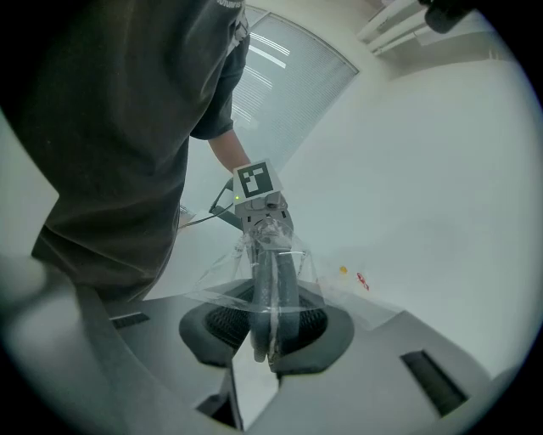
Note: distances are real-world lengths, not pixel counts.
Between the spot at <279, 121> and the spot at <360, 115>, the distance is 27.3 inches.
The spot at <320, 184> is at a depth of 30.9 inches.
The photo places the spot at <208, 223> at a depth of 20.4 inches.
